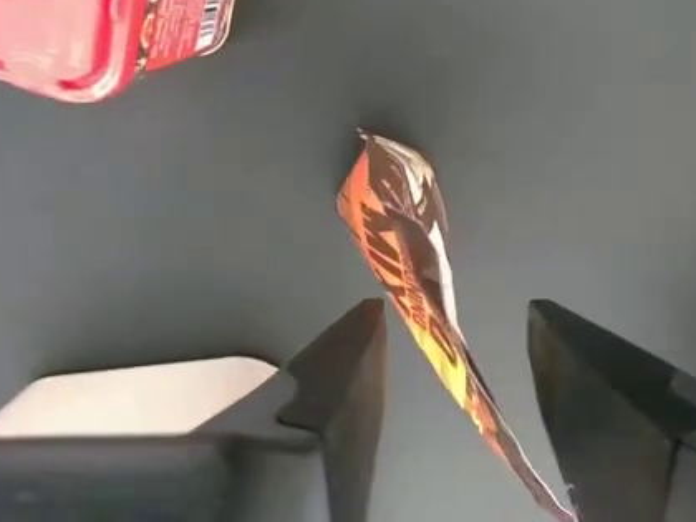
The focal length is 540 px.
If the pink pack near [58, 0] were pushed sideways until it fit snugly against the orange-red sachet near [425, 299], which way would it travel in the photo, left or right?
Right

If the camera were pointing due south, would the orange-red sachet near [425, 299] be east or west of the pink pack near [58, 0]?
West

